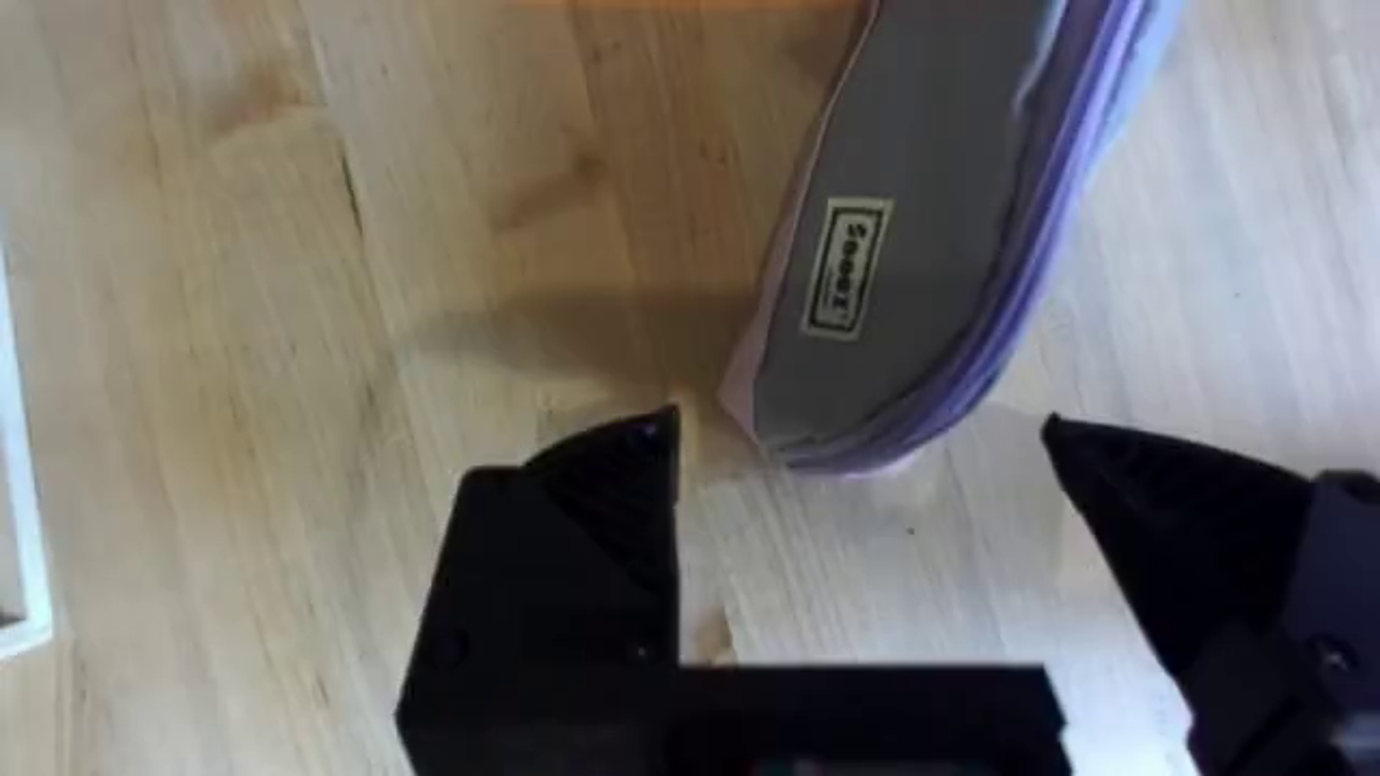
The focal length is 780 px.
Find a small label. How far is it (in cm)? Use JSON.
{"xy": [854, 218], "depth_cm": 22.5}
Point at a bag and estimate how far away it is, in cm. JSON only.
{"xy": [988, 87], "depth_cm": 19.2}
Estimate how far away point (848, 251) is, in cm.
22.5
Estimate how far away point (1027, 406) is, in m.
0.28
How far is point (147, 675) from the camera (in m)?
0.28
